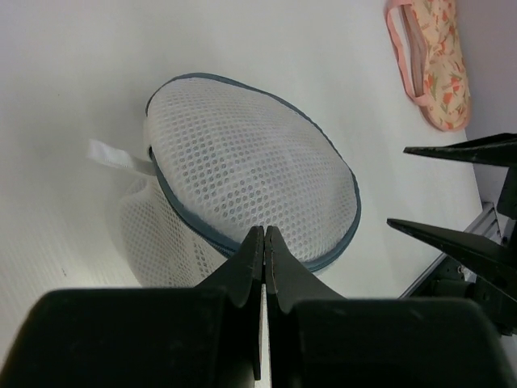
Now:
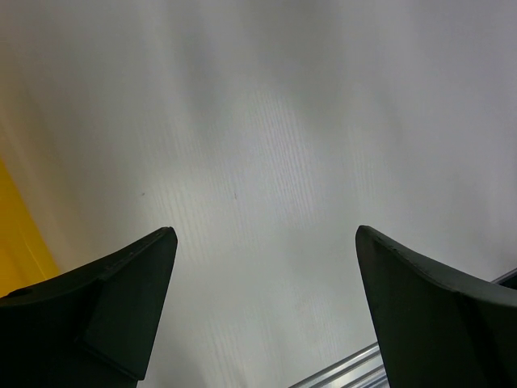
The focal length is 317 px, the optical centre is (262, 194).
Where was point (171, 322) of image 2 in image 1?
out of view
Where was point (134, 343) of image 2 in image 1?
on the gripper
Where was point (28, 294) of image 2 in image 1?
on the gripper
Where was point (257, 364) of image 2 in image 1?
out of view
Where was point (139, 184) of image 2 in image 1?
out of view
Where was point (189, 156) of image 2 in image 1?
out of view
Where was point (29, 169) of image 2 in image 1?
out of view
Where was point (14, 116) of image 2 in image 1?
out of view
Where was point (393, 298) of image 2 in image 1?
on the gripper
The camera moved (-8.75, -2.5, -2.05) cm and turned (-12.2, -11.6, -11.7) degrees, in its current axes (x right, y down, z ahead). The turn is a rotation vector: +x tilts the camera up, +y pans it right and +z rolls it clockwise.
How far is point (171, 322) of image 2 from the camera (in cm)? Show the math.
In image 1: out of view, so can't triangulate
Depth by eye ≈ 32.4 cm
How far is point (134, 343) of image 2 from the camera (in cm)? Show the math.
In image 1: it moves with the camera, so can't triangulate
Depth by eye ≈ 10.4 cm
